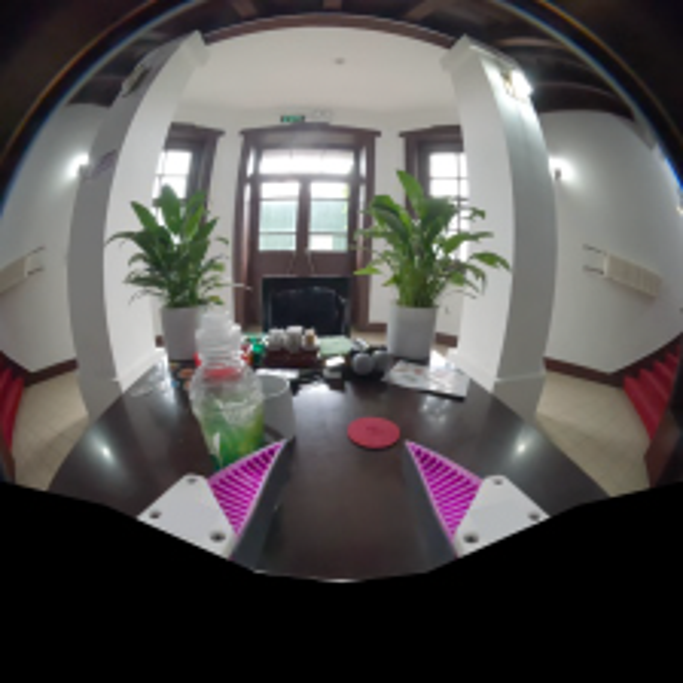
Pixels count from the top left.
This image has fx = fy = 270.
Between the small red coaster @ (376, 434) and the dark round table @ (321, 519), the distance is 18.9 cm.
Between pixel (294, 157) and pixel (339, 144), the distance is 69.3 cm.
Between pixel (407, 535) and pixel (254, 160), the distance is 422.3 cm.
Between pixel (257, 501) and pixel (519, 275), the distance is 141.9 cm.
